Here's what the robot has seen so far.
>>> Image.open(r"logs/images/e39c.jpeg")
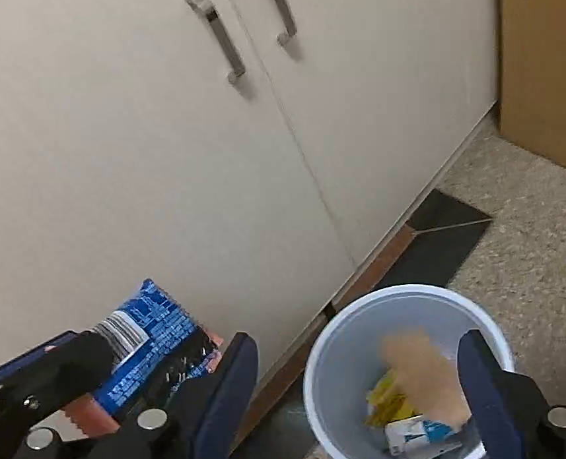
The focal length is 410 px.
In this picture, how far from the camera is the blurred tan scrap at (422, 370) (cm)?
Roughly 60.0 centimetres
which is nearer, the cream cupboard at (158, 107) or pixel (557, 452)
Pixel (557, 452)
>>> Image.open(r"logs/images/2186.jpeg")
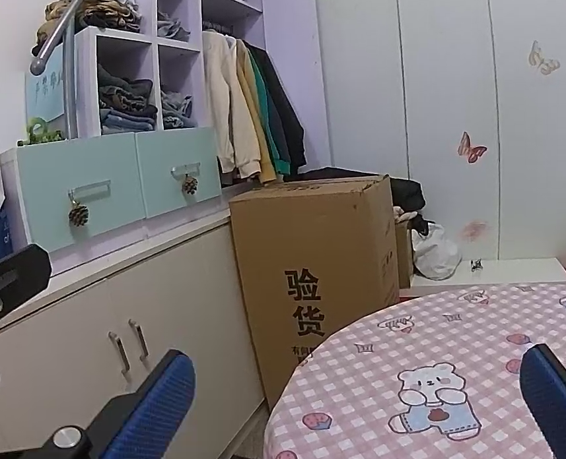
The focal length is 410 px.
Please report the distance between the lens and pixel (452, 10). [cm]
Roughly 144.2 centimetres
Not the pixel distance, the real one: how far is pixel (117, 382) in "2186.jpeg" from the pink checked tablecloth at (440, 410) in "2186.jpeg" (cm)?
Roughly 74.8 centimetres
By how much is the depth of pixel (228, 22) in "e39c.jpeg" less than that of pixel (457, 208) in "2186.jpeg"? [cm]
129.0 centimetres
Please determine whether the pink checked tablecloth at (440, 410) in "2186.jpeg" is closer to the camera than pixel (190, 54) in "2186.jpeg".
Yes
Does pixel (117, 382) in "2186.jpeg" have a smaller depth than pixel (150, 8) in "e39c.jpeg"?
No
